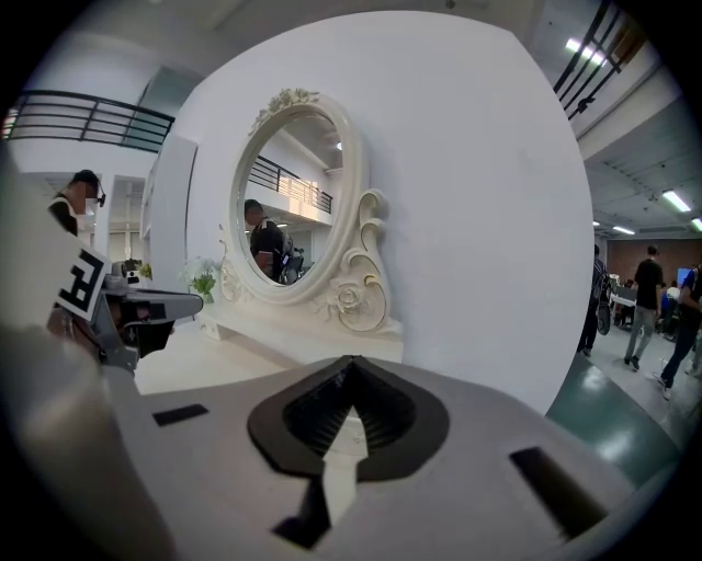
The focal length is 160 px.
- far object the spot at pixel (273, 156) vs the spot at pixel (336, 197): spot at pixel (273, 156)
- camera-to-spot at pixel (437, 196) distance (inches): 13.0
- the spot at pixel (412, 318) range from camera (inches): 14.9
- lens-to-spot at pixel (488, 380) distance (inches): 12.3
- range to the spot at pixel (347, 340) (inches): 14.4
